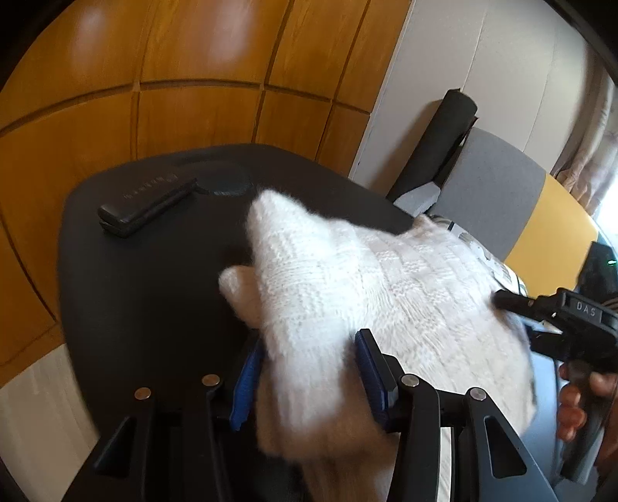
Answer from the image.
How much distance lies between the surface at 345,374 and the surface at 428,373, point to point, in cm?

6.6 centimetres

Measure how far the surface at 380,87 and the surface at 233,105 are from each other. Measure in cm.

92.6 centimetres

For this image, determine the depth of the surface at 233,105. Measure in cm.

51.4 centimetres

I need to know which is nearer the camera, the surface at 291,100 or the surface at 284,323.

the surface at 284,323

